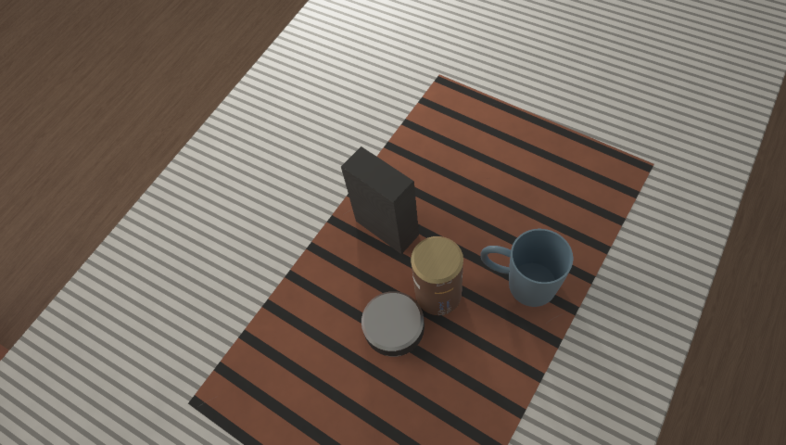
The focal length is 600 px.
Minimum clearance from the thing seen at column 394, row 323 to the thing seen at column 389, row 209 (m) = 0.072
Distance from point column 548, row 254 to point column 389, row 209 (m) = 0.233
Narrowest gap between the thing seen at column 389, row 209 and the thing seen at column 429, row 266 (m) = 0.051
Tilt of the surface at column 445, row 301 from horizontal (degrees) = 90
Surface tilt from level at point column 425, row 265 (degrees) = 0
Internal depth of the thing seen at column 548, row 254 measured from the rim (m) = 0.090
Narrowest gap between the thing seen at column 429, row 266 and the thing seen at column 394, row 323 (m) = 0.004
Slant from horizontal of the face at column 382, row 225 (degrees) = 90
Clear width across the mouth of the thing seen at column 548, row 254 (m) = 0.074
